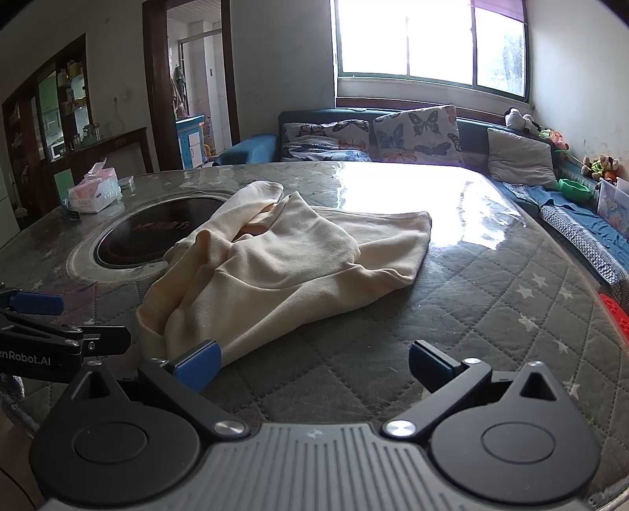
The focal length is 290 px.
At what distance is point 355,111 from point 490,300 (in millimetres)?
2013

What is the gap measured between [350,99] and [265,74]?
72.7 centimetres

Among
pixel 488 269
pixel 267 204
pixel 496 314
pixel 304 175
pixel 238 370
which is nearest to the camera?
pixel 238 370

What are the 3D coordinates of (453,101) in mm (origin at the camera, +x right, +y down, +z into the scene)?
(1327, -1655, 2216)

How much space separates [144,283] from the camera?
0.934ft

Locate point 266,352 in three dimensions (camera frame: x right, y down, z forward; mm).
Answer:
(-35, 57, 206)

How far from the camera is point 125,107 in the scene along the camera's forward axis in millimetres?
1991

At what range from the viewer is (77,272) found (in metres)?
0.31

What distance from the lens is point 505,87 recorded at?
208.0 centimetres

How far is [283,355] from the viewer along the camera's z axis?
0.20 m

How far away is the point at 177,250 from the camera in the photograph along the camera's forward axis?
9.30 inches

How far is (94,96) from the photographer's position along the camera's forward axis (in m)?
1.89

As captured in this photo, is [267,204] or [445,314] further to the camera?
[267,204]

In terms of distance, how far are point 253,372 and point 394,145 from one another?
1.96 m

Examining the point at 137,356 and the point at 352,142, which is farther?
the point at 352,142

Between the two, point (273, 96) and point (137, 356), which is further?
point (273, 96)

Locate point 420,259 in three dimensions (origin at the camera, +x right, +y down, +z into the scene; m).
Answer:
(0.106, -0.015, 0.279)

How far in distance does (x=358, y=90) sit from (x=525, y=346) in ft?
9.12

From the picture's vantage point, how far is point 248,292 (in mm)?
212

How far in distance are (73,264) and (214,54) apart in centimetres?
474.3

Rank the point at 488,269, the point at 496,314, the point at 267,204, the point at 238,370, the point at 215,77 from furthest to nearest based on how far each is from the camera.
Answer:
the point at 215,77
the point at 267,204
the point at 488,269
the point at 496,314
the point at 238,370

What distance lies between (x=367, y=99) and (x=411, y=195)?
2129 millimetres

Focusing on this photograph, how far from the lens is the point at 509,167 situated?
1661mm
